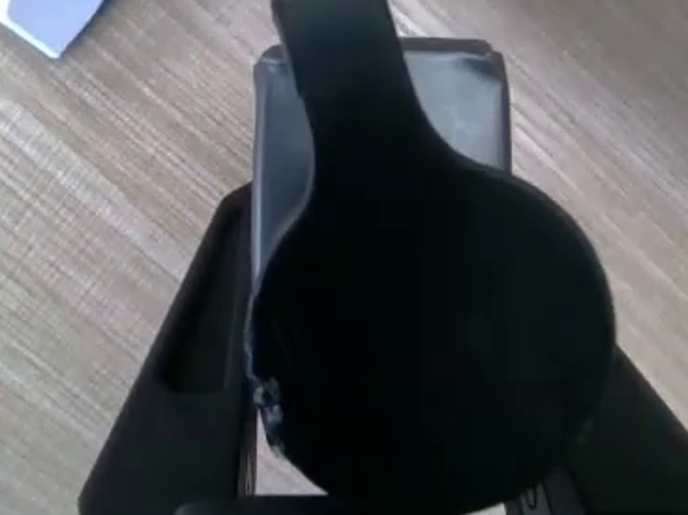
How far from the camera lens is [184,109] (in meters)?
0.190

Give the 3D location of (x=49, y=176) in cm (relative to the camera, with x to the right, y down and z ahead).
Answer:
(-9.4, -2.6, 18.8)

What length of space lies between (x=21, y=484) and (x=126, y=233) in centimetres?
9.4

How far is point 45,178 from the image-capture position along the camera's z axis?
188mm

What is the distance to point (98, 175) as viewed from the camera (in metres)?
0.190

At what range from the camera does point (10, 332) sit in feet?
0.640

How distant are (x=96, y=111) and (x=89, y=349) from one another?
0.078 metres

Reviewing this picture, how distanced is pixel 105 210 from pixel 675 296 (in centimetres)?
19.4

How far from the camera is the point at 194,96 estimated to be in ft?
0.621

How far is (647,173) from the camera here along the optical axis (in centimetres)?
21.0

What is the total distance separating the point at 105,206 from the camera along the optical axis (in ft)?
0.630

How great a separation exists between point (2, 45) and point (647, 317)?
23.0cm

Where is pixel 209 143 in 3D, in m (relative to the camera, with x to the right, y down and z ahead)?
(-0.043, -0.037, 0.192)

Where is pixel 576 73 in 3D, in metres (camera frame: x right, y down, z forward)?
(0.075, -0.060, 0.202)

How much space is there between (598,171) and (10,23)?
0.622ft

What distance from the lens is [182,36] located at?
18.6cm

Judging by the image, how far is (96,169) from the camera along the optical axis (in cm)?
19.0
